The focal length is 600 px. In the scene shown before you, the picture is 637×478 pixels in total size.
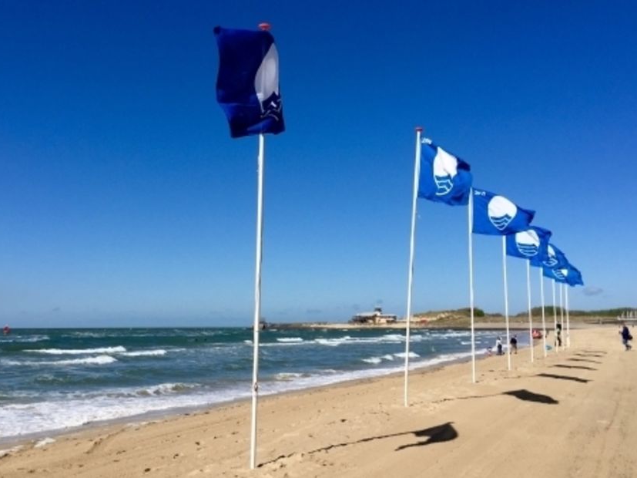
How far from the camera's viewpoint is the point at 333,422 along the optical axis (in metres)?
10.7

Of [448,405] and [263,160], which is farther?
[448,405]

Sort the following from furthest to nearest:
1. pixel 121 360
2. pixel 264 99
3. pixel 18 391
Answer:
pixel 121 360
pixel 18 391
pixel 264 99

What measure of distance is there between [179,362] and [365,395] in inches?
722

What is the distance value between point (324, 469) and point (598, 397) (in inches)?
366

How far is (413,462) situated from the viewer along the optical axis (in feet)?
25.0

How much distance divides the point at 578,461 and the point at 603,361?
782 inches

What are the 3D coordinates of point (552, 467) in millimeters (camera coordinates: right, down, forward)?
(2861, 2794, 7491)

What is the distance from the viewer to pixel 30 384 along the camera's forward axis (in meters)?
21.0

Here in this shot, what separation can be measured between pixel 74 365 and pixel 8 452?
22.4 meters

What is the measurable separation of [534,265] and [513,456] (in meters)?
16.1

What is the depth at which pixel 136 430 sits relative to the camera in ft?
38.8

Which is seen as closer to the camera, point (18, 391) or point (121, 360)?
point (18, 391)

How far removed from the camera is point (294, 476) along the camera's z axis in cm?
692

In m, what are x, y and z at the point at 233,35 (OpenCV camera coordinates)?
(-0.95, -2.25, 6.61)

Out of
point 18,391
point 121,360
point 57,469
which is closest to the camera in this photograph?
point 57,469

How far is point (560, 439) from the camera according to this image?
29.8 ft

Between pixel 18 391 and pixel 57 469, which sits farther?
pixel 18 391

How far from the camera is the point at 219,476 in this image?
7136 mm

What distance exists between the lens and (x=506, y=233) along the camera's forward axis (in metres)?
16.6

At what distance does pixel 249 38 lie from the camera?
6719 millimetres

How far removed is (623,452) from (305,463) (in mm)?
4325

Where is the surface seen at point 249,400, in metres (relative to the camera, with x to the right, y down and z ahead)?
(-1.93, 4.53, 16.84)
